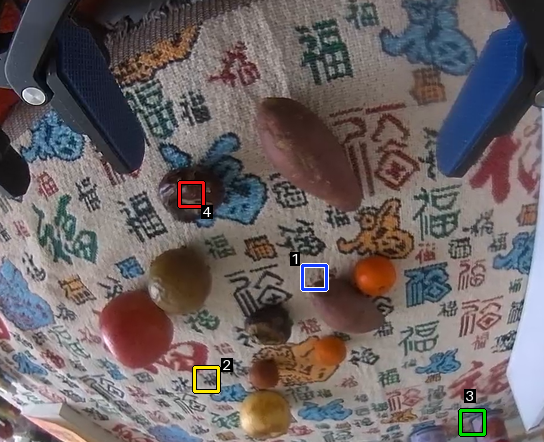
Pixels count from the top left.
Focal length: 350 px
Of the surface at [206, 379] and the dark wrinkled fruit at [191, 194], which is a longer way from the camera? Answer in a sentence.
Checking the surface at [206, 379] against the dark wrinkled fruit at [191, 194], the farther from the camera turns out to be the surface at [206, 379].

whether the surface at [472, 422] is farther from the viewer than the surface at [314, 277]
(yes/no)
yes

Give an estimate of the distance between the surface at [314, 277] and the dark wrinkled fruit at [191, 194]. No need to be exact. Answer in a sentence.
The distance from the surface at [314, 277] to the dark wrinkled fruit at [191, 194] is 0.13m.

